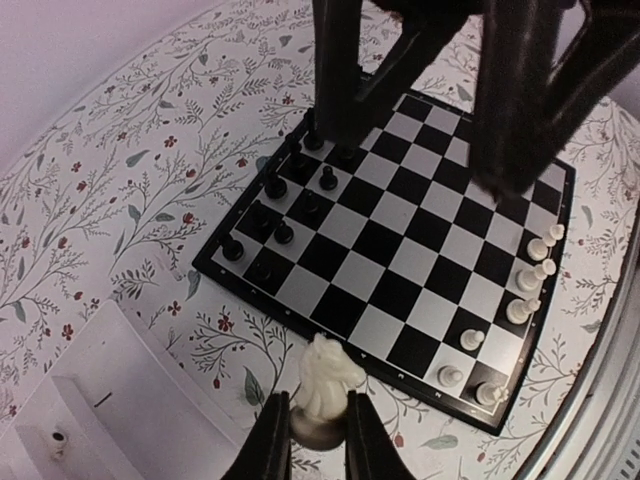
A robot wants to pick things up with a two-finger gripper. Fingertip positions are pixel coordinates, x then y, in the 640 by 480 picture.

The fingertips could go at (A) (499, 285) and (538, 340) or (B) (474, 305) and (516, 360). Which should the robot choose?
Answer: A

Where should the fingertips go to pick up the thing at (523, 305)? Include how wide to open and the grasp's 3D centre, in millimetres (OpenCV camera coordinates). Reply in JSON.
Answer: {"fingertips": [[506, 291], [532, 332]], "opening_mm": 39, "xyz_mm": [157, 60, 229]}

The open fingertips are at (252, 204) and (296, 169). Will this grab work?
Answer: No

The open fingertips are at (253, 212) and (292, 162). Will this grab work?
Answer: No

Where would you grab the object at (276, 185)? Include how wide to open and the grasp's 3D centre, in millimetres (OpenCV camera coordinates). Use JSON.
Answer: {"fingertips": [[262, 176], [290, 198]], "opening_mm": 36, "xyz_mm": [-36, -42, 294]}

